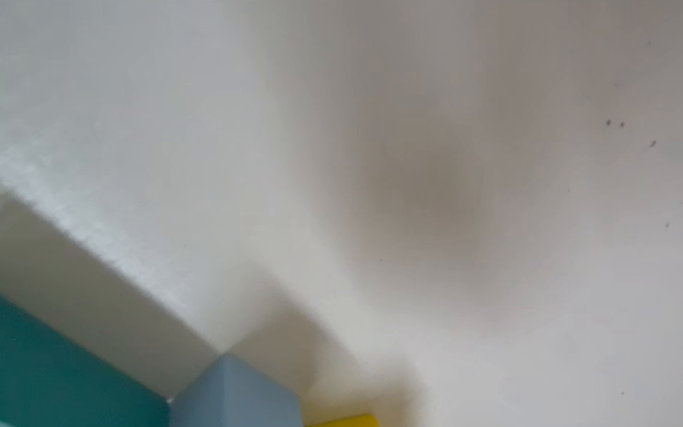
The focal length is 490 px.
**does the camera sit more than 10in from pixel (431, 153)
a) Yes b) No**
b

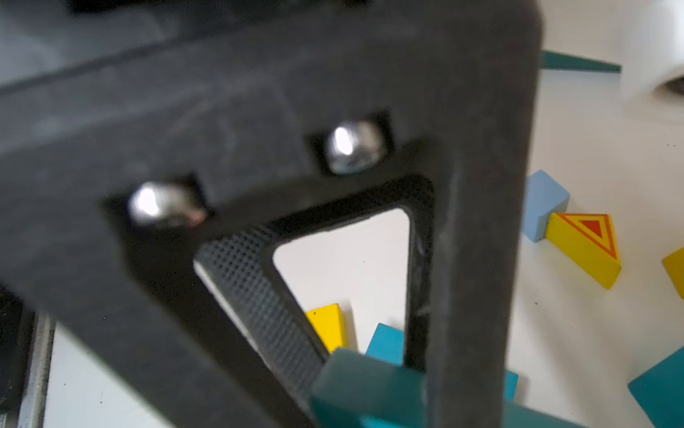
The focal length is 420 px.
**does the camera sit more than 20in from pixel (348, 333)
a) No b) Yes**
a

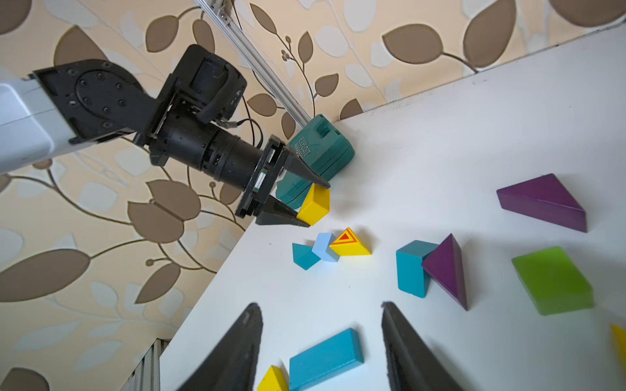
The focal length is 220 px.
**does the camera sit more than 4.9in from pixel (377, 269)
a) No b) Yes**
b

